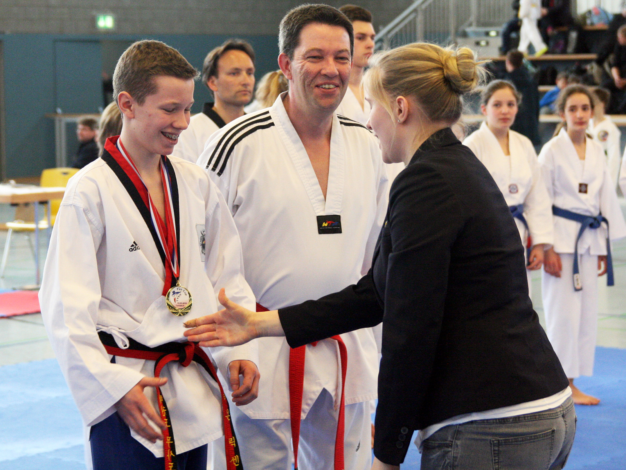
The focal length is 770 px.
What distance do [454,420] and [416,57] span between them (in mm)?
737

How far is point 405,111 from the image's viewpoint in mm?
1606

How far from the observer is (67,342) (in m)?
1.61

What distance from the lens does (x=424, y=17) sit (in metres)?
15.0

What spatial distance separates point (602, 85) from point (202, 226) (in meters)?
11.7

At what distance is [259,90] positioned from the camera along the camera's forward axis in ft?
13.3

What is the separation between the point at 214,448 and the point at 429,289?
3.65 ft

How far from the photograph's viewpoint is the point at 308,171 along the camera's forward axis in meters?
2.29

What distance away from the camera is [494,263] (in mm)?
1466

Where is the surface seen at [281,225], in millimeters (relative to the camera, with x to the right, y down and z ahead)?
(-90, -27, 2230)

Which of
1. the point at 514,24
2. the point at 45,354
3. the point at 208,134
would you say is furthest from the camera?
the point at 514,24

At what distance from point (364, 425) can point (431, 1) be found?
1360 cm

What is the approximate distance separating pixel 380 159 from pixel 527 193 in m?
2.09

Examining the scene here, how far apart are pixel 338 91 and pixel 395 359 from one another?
1074mm

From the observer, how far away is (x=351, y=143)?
2.43 meters

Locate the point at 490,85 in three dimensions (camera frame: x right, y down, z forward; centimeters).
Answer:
(100, -84, 435)

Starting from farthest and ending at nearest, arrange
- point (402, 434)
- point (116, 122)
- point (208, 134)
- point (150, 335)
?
1. point (208, 134)
2. point (116, 122)
3. point (150, 335)
4. point (402, 434)

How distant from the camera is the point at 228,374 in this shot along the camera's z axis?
1.93m

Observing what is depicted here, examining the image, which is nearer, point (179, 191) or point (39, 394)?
point (179, 191)

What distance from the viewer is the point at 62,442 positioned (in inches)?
143

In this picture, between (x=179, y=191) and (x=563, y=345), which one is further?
(x=563, y=345)

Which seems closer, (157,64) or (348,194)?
(157,64)

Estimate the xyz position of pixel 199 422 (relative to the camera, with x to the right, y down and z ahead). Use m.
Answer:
(-0.26, 0.43, 1.76)
